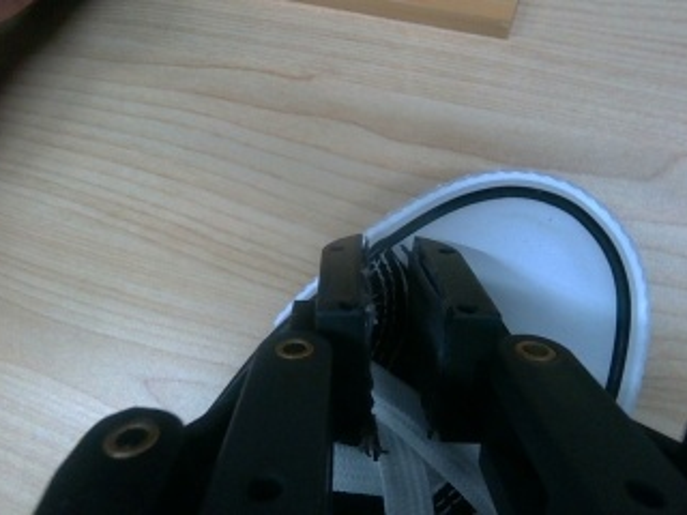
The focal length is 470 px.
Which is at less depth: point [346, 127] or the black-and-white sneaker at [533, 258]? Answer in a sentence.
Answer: Of the black-and-white sneaker at [533, 258] and point [346, 127], the one nearer the lens is the black-and-white sneaker at [533, 258].
